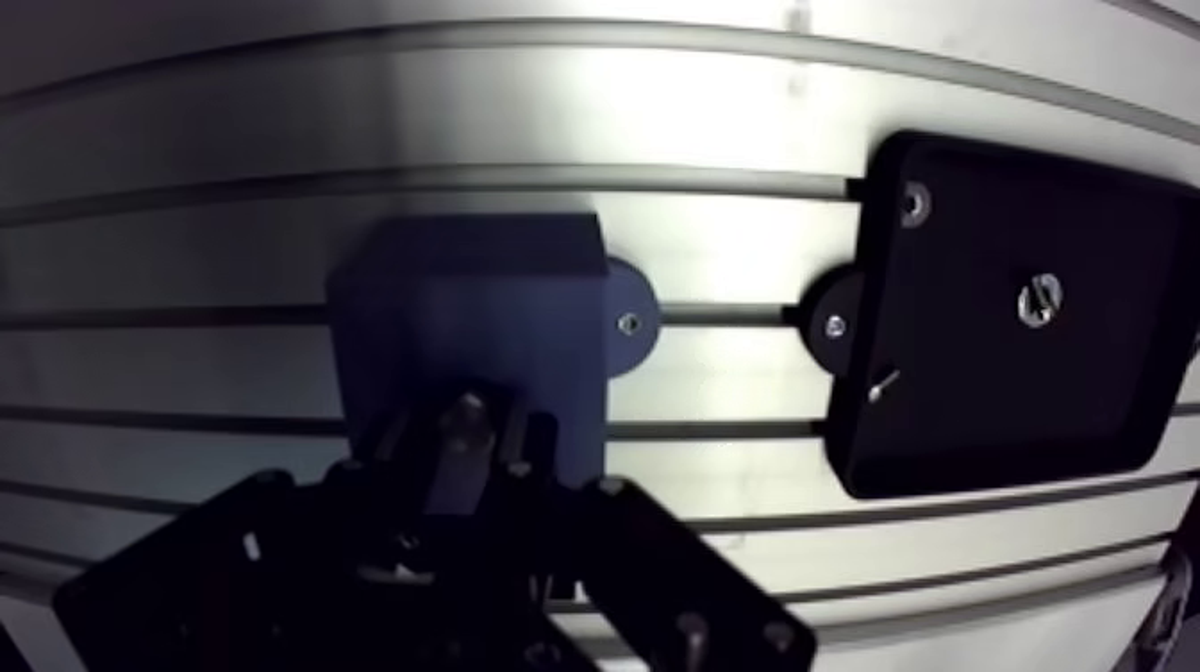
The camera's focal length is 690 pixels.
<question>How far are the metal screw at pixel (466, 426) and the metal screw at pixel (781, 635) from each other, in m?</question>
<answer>~0.10 m.</answer>
